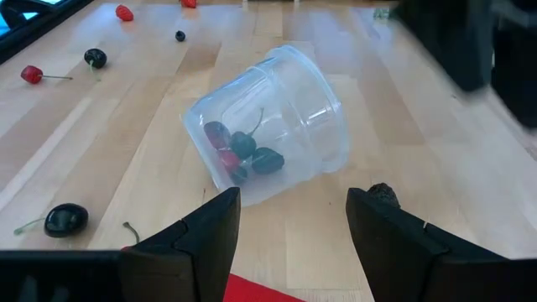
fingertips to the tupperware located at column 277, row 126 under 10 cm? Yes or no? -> Yes
